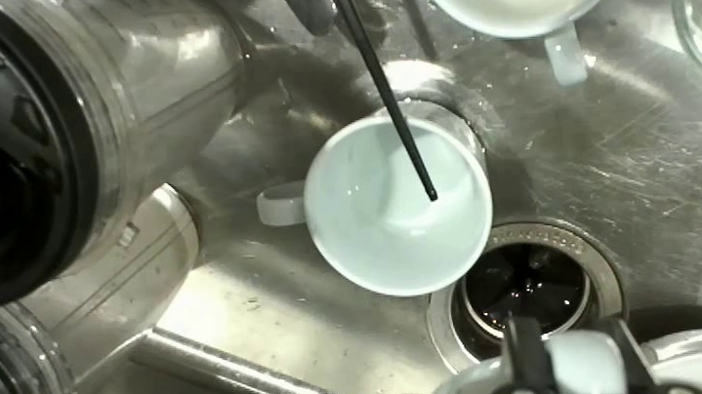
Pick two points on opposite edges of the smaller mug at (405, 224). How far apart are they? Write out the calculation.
True span ≈ 8.7 cm
Edges: (335, 135), (451, 282)
Span in the image = √((451 - 335)² + (282 - 135)²) = 187 px
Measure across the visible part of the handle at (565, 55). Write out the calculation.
True span ≈ 2.3 cm
Edges: (557, 31), (575, 83)
Span in the image = √((575 - 557)² + (83 - 31)²) = 55 px
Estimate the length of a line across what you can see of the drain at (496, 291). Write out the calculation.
True span ≈ 10.8 cm
Edges: (428, 316), (602, 254)
Span in the image = √((602 - 428)² + (316 - 254)²) = 185 px
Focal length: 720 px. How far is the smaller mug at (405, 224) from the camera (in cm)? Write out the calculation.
Depth = focal length · true span / span in the image = 720 · 8.7 / 187 = 33.5 cm
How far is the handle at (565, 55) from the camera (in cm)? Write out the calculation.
Depth = focal length · true span / span in the image = 720 · 2.3 / 55 = 30.1 cm
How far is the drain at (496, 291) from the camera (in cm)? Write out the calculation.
Depth = focal length · true span / span in the image = 720 · 10.8 / 185 = 42.0 cm
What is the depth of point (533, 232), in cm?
40.4
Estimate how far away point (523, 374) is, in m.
0.138
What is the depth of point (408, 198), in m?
0.342
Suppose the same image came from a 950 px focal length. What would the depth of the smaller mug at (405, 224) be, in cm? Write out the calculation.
Depth = focal length · true span / span in the image = 950 · 8.7 / 187 = 44.2 cm
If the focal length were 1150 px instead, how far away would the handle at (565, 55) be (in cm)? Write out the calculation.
Depth = focal length · true span / span in the image = 1150 · 2.3 / 55 = 48.1 cm
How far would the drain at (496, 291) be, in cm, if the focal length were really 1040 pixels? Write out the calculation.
Depth = focal length · true span / span in the image = 1040 · 10.8 / 185 = 60.7 cm
